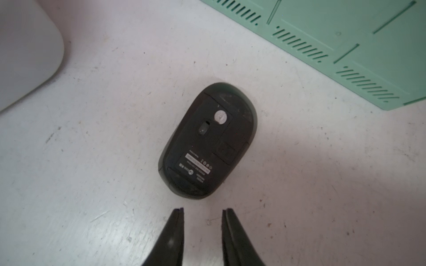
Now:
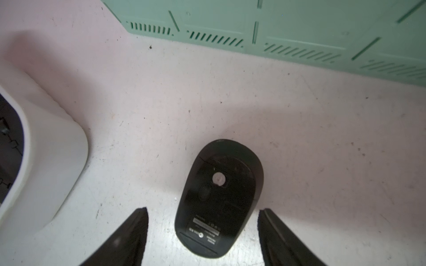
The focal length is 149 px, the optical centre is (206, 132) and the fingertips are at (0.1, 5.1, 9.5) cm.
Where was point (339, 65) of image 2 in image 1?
[323, 66]
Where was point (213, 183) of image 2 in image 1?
[214, 120]
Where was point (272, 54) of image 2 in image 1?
[277, 41]
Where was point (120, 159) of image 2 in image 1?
[102, 85]
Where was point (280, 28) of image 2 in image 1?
[295, 13]
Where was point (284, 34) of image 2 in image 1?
[296, 20]
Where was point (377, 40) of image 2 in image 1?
[356, 47]
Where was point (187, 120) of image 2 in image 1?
[190, 69]
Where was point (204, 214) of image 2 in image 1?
[199, 150]
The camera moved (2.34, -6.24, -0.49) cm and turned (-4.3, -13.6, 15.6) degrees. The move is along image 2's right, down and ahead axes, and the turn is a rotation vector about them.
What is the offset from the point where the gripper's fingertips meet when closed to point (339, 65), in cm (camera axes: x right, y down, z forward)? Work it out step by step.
In image 1: (323, 66)
Lens distortion: small
Without the rotation = (323, 66) rotated by (4.3, 13.6, -15.6) degrees = (369, -12)
Disparity in y = -12 - 65 = -77 px
Pixels from centre = -12 - 132 = -144 px
Depth = (focal length * move down - pixels from centre * move ahead) / disparity = (149 * (-6.24) - (-144) * (-0.49)) / (-77) = (-929.76 - 70.56) / (-77) = -1000.32 / (-77) = 13.0 cm
Right of the camera ≈ 11.7 cm
Down from the camera ≈ -5.5 cm
From the fingertips = (right, down, depth) - fingertips = (11.7, -5.5, 13.0) - (0.1, 5.1, 9.5) = (11.6, -10.6, 3.5) cm
Between the fingers? no
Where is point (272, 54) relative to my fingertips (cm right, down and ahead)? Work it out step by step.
In image 1: (277, 41)
Lens distortion: small
Without the rotation = (277, 41) rotated by (4.3, 13.6, -15.6) degrees = (296, -14)
Disparity in y = -14 - 54 = -68 px
Pixels from centre = -14 - 132 = -146 px
Depth = (focal length * move down - pixels from centre * move ahead) / disparity = (149 * (-6.24) - (-146) * (-0.49)) / (-68) = (-929.76 - 71.54) / (-68) = -1001.3 / (-68) = 14.7 cm
Right of the camera ≈ 6.5 cm
Down from the camera ≈ -7.2 cm
From the fingertips = (right, down, depth) - fingertips = (6.5, -7.2, 14.7) - (0.1, 5.1, 9.5) = (6.4, -12.3, 5.2) cm
Between the fingers? no
